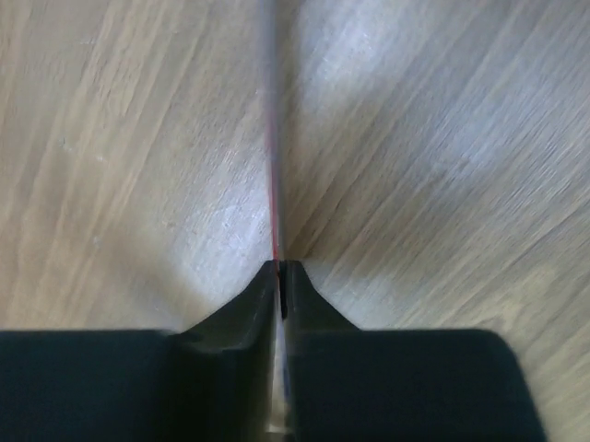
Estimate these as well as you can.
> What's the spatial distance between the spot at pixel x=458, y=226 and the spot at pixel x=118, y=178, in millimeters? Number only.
146
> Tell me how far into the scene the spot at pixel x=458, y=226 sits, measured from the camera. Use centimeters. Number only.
14.2
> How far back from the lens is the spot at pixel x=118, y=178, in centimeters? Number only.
16.1
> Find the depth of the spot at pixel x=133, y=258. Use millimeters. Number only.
173
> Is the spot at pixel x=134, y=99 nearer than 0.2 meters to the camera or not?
yes
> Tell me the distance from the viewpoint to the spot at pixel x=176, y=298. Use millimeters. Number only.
176
